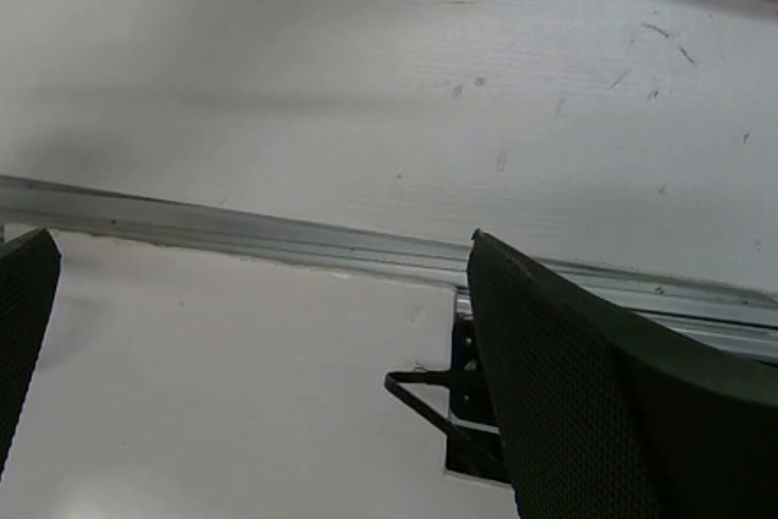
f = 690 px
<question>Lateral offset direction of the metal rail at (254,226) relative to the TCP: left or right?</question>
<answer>Left.</answer>
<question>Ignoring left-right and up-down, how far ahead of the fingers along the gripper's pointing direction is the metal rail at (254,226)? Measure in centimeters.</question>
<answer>About 21.0 cm.</answer>
